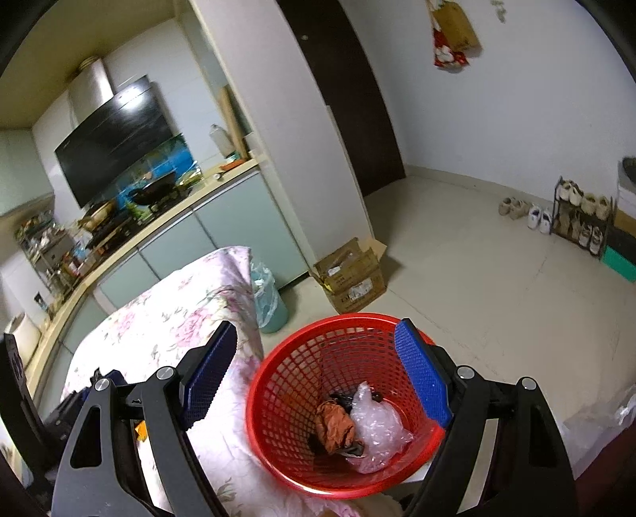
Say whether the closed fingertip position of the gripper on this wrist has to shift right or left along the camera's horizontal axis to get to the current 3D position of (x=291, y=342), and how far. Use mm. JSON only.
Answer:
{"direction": "left", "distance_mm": 30}

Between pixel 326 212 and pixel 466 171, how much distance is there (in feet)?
4.44

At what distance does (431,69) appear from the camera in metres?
1.20

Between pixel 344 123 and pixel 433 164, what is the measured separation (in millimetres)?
848

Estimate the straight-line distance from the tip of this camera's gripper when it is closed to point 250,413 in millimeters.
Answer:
157

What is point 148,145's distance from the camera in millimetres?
1144

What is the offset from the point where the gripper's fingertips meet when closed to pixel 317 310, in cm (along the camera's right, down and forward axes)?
(0.5, 21.6, 112.1)

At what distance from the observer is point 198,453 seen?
0.17 m

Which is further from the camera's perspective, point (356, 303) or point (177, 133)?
point (177, 133)

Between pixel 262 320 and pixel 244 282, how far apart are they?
692 millimetres

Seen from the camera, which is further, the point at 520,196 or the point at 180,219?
the point at 520,196

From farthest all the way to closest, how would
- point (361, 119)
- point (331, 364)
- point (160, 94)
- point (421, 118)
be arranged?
point (361, 119)
point (421, 118)
point (160, 94)
point (331, 364)

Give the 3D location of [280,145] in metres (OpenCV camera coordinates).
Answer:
(-0.134, -0.445, 0.859)

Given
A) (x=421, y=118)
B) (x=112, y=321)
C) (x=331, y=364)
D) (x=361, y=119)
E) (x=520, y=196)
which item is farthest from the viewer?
(x=361, y=119)

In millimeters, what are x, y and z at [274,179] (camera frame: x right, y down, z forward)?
(-174, -345, 984)

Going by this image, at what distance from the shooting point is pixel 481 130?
3.981 feet

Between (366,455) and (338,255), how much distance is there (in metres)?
0.96

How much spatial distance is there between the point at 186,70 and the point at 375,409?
1.94m

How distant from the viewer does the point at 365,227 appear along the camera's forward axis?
117.6 cm

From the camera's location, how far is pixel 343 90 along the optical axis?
5.396 ft

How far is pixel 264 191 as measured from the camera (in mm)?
1167

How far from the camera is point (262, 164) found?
103.5cm

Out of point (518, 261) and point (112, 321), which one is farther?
point (518, 261)

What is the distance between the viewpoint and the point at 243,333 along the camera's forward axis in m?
0.34

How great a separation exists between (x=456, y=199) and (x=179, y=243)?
1826 mm

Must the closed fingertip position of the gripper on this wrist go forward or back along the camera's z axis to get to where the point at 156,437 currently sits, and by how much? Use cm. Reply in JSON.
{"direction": "back", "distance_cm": 8.7}

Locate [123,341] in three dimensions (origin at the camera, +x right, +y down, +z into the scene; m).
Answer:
(-0.435, 0.181, 0.402)
